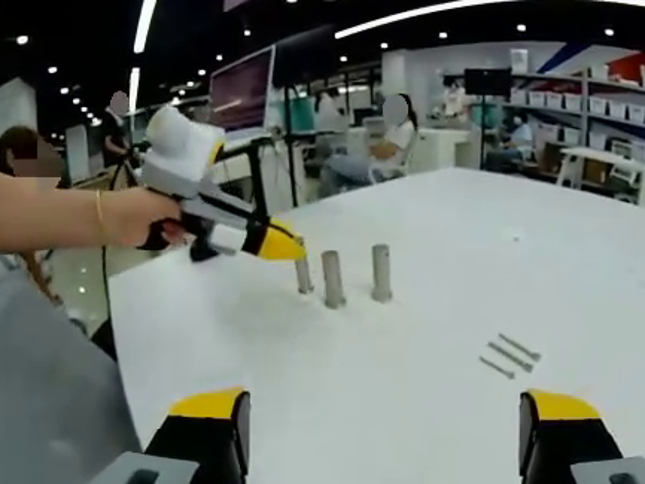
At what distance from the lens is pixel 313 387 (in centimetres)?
25.0

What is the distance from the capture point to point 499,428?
0.176 m

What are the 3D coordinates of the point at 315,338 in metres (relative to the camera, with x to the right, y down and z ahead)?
(-0.009, 0.098, 0.312)

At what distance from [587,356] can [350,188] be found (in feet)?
7.628

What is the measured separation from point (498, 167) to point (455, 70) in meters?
2.416

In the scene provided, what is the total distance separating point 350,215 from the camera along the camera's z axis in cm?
68.0

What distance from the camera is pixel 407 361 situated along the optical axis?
0.264m

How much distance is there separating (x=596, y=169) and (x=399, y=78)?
13.317ft

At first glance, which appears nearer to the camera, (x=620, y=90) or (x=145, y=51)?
(x=620, y=90)

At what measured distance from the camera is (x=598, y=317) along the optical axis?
25.3 centimetres

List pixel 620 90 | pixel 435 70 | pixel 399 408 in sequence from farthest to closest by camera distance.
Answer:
1. pixel 435 70
2. pixel 620 90
3. pixel 399 408

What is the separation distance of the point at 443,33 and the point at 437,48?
1.134 feet

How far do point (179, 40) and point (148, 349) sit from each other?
5.317m

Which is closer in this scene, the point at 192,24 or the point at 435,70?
the point at 192,24

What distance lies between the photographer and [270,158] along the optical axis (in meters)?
2.249

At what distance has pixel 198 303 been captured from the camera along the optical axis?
1.315 feet

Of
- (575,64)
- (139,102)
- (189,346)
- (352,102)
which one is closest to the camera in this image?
(189,346)

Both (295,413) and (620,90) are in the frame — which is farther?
(620,90)

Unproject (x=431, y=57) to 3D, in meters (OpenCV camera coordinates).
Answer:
(1.966, -3.662, 5.144)

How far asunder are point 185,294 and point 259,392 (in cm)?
23.6

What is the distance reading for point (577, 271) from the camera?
35.1 cm

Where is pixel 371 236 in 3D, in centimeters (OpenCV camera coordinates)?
(8.7, -1.1, 55.5)

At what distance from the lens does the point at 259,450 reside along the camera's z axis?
0.193 m
